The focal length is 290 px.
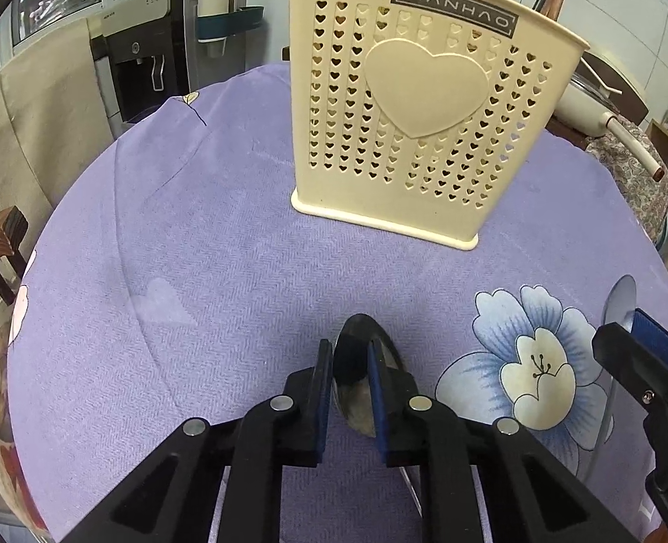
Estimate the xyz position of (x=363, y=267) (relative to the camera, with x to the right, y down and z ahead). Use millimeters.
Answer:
(17, -2, 167)

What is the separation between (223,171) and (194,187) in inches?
1.06

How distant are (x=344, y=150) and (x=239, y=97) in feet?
0.802

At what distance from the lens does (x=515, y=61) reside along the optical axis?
8.1 centimetres

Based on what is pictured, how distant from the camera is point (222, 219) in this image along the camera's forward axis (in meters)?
0.181

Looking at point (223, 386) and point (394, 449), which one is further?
point (223, 386)

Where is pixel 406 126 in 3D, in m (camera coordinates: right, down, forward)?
(0.035, -0.071, 0.126)

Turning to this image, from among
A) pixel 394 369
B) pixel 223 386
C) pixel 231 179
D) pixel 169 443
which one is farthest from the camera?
pixel 231 179

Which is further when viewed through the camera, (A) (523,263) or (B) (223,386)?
(A) (523,263)

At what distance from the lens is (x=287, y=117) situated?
27.0 cm

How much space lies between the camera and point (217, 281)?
0.154 m

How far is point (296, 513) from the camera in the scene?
89mm

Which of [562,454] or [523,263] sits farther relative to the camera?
[523,263]

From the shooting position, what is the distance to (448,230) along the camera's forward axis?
6.92 inches

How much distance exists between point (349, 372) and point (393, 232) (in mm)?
100

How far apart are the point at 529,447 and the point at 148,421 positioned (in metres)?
0.153

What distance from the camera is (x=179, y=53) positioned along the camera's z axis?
0.449 metres

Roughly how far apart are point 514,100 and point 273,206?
160 millimetres

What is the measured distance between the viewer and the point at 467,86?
0.099 metres

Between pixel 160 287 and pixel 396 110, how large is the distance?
160 millimetres

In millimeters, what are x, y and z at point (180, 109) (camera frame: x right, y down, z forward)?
(-197, -204, 285)

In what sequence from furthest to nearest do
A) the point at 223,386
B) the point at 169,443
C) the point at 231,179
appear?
the point at 231,179
the point at 223,386
the point at 169,443

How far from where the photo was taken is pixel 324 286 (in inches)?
6.20
